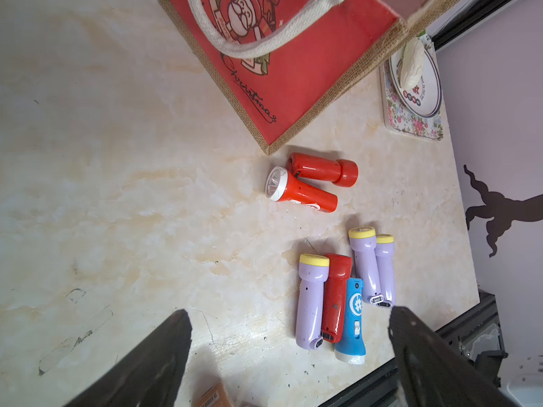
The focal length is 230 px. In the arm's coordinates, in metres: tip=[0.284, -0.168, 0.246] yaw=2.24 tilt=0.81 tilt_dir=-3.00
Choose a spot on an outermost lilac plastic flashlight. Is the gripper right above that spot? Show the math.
Outermost lilac plastic flashlight: pixel (314, 265)
Spot straight below the gripper: (205, 270)
Gap right in the image: about 0.145 m
Gap up in the image: about 0.004 m
Image right, in the arm's axes = (cos(yaw), sin(yaw)) = (cos(2.24), sin(2.24)) = (-0.620, 0.784)
Image up, in the arm's axes = (-sin(yaw), cos(yaw)) = (-0.784, -0.620)
Move = gap right * image right + gap up * image up = 0.145 * (-0.620, 0.784) + 0.004 * (-0.784, -0.620) = (-0.093, 0.111) m
Target = tip + move = (0.284, -0.168) + (-0.093, 0.111) = (0.191, -0.057) m
Length of the move = sqrt((-0.093)^2 + 0.111^2) = 0.145 m
Lined up (within 0.02 m)? 0.145 >= 0.02, so no
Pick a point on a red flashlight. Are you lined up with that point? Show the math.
Red flashlight: pixel (307, 166)
Spot straight below the gripper: (205, 270)
Gap right in the image: about 0.137 m
Gap up in the image: about 0.146 m
Image right, in the arm's axes = (cos(yaw), sin(yaw)) = (cos(2.24), sin(2.24)) = (-0.620, 0.784)
Image up, in the arm's axes = (-sin(yaw), cos(yaw)) = (-0.784, -0.620)
Move = gap right * image right + gap up * image up = 0.137 * (-0.620, 0.784) + 0.146 * (-0.784, -0.620) = (-0.199, 0.017) m
Target = tip + move = (0.284, -0.168) + (-0.199, 0.017) = (0.085, -0.151) m
Length of the move = sqrt((-0.199)^2 + 0.017^2) = 0.200 m
Lined up (within 0.02 m)? 0.200 >= 0.02, so no
